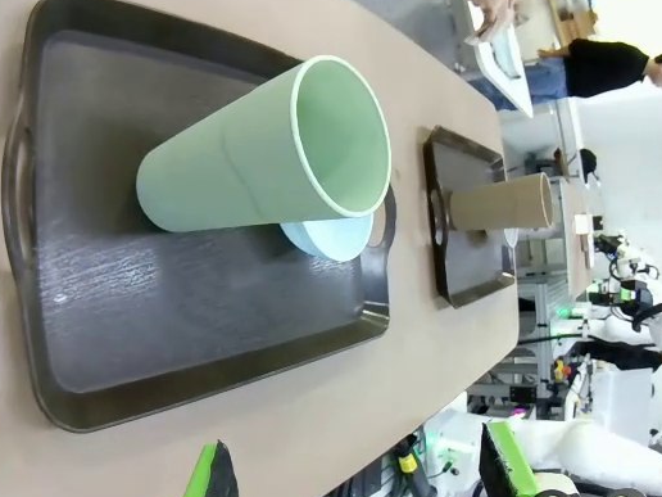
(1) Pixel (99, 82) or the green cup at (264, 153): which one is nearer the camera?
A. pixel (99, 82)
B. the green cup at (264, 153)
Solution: B
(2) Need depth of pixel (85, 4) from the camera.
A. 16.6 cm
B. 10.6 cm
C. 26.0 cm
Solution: C
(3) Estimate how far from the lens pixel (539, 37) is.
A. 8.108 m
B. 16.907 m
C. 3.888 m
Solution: C
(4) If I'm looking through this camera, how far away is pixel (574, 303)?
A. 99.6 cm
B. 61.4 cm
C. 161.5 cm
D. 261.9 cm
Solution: D
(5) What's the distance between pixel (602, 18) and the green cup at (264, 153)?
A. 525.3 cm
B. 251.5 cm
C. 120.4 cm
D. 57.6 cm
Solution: A
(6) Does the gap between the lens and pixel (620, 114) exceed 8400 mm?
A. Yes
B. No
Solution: B
